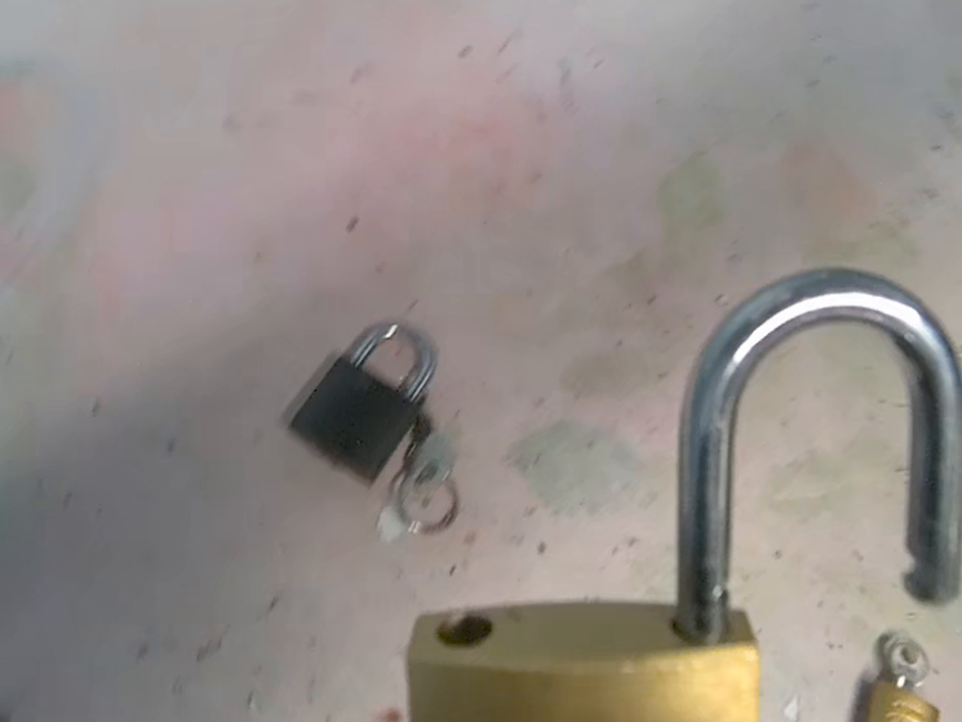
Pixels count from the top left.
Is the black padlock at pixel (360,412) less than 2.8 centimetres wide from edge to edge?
no

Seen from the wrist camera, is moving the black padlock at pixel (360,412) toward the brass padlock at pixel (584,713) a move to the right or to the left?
right

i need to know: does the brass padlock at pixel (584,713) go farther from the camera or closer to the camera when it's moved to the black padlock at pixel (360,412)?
farther

